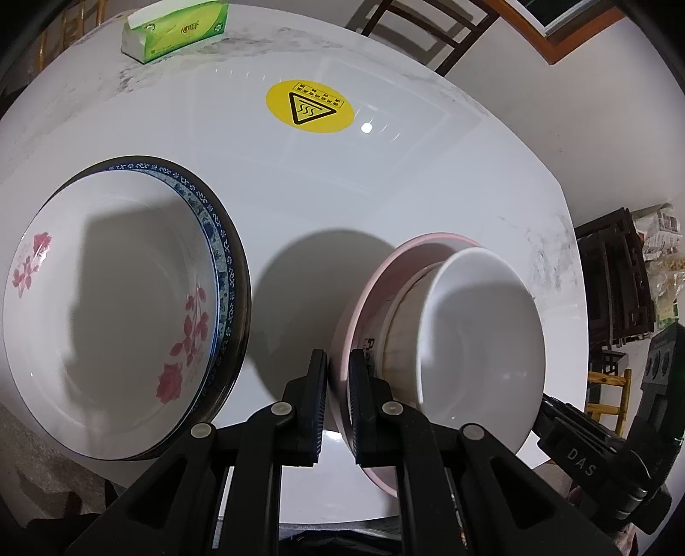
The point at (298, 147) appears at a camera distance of 21.0 centimeters.
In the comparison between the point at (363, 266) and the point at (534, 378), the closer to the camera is the point at (534, 378).
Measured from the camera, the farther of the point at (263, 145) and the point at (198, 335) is the point at (263, 145).
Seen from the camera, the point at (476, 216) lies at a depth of 28.6 centimeters.
